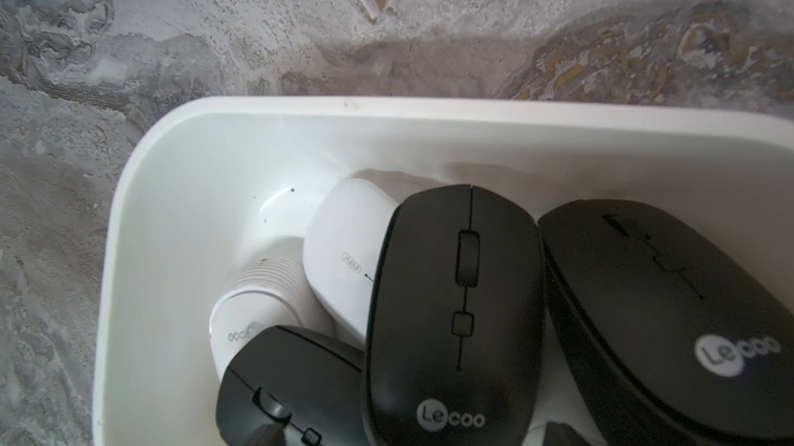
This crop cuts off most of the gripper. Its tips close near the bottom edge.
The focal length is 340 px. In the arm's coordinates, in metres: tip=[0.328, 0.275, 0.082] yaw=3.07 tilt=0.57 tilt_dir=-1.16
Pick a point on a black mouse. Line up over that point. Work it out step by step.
Black mouse: pixel (454, 336)
Going straight down, the gripper lands at: (421, 437)
Error right in the picture ~ 0.008 m
Error up in the picture ~ 0.027 m
Picture right, in the arm's axes = (cos(yaw), sin(yaw)) = (cos(3.07), sin(3.07)) = (-0.997, 0.072)
Picture up, in the arm's axes = (-sin(yaw), cos(yaw)) = (-0.072, -0.997)
Move = error right * picture right + error up * picture up = 0.008 * (-0.997, 0.072) + 0.027 * (-0.072, -0.997) = (-0.010, -0.026) m
Target = tip + move = (0.328, 0.275) + (-0.010, -0.026) = (0.318, 0.249) m
Length of the move = sqrt((-0.010)**2 + (-0.026)**2) = 0.028 m
Lined up to begin with (within 0.02 m)? 0.028 >= 0.02, so no
